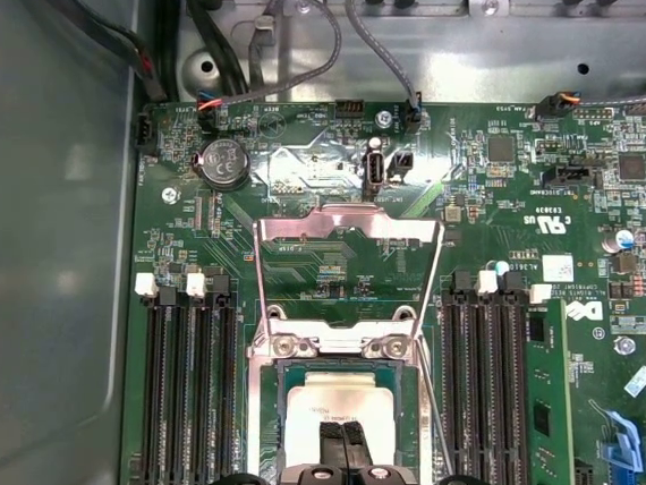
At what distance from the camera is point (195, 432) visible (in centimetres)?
18.1

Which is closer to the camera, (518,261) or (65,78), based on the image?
(65,78)

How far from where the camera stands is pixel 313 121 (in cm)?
20.4

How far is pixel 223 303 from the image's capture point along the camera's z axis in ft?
0.592

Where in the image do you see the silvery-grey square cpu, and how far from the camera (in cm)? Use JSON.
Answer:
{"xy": [329, 390], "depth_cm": 17.8}

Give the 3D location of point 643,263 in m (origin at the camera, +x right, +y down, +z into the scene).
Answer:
(0.139, 0.009, 0.196)

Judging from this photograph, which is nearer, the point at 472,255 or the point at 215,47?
the point at 472,255

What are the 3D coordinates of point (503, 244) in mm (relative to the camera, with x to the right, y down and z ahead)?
(78, 1, 197)

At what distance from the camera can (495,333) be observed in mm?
187

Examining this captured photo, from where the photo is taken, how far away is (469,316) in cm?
18.8

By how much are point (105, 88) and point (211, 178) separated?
0.053 m

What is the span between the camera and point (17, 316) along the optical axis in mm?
122

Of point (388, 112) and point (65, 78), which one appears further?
point (388, 112)

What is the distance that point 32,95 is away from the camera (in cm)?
12.9

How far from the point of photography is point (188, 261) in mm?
193

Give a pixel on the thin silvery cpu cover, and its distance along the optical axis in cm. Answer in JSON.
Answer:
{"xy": [346, 212], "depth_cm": 13.9}

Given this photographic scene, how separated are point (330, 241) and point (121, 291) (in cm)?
9.1

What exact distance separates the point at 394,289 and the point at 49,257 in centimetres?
13.0

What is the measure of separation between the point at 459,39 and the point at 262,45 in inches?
3.85
